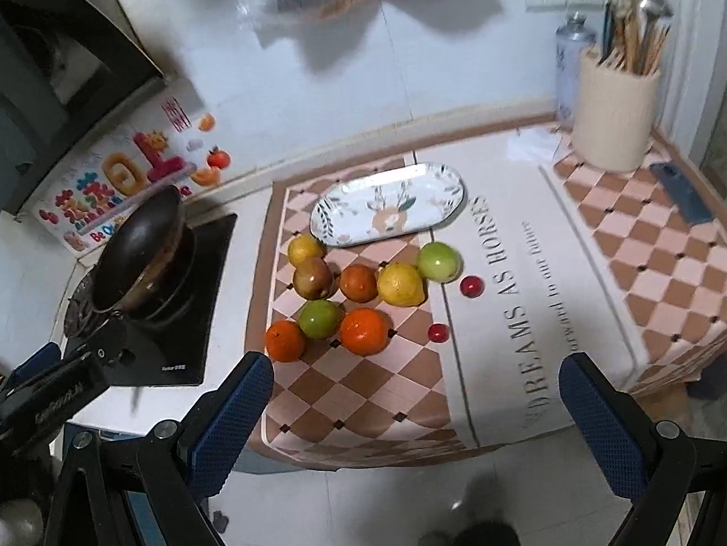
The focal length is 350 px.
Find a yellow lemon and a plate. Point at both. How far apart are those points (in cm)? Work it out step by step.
Yellow lemon: at (400, 285), depth ~ 46.0 cm
Plate: at (410, 200), depth ~ 61.1 cm
Difference across the image ~ 13.9 cm
Depth difference = 61.1 - 46.0 = 15.1 cm
Total distance = sqrt(difference across the image**2 + depth difference**2) = sqrt(13.9**2 + 15.1**2) = 20.5 cm
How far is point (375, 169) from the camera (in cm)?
69.8
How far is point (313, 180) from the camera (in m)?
0.725
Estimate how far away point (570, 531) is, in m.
0.764
